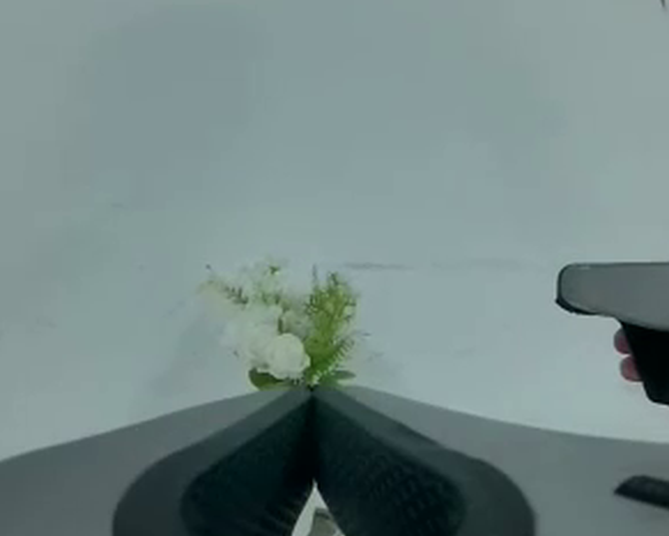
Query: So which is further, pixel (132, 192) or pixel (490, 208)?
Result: Pixel (490, 208), by depth.
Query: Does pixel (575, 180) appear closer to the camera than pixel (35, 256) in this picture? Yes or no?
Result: No
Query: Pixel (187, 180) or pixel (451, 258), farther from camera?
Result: pixel (451, 258)
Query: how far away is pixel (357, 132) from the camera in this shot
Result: The depth is 0.515 m.
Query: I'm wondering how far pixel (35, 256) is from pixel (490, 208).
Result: Around 0.740 m, point to point.
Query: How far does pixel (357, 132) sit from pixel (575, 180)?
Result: ~0.526 m
